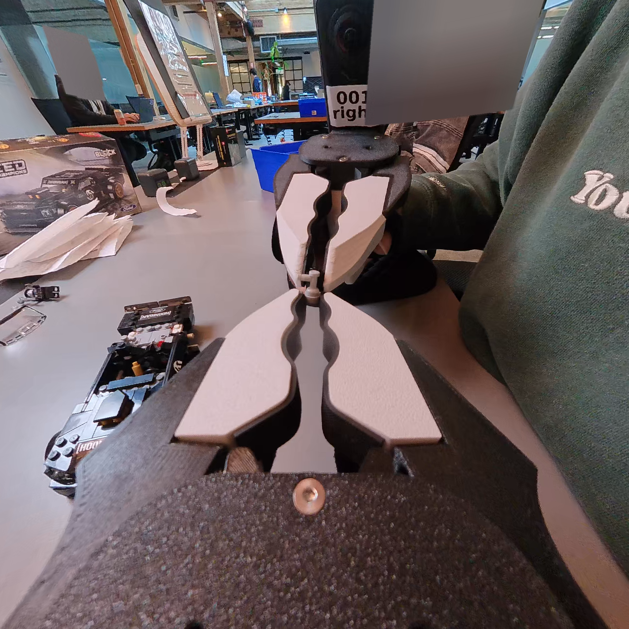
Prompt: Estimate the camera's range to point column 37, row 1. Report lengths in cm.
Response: 398.0 cm.

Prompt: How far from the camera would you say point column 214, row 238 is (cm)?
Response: 47.0 cm.

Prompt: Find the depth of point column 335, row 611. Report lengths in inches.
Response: 1.5 in.

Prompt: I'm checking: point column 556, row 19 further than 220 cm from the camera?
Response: Yes.

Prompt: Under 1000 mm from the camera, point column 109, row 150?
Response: Yes.

